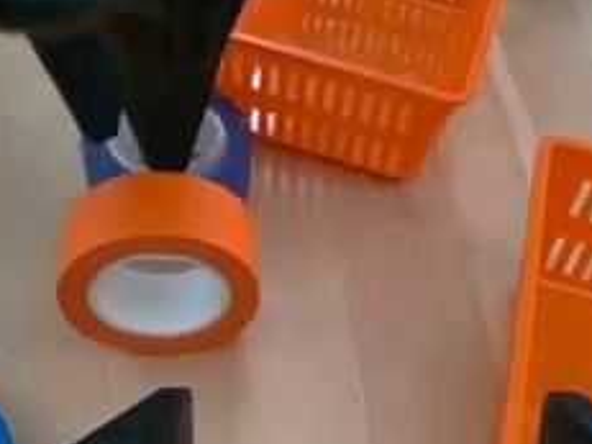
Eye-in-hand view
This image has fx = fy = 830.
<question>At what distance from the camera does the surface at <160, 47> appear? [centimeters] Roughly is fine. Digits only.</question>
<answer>22</answer>
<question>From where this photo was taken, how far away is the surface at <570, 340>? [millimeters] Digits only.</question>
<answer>294</answer>
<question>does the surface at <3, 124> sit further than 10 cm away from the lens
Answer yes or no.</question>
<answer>yes</answer>
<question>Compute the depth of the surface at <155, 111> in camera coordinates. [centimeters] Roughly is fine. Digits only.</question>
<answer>24</answer>
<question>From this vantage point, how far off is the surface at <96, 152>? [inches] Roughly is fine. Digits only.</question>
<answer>11</answer>
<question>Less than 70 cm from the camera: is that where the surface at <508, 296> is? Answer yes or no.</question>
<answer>yes</answer>
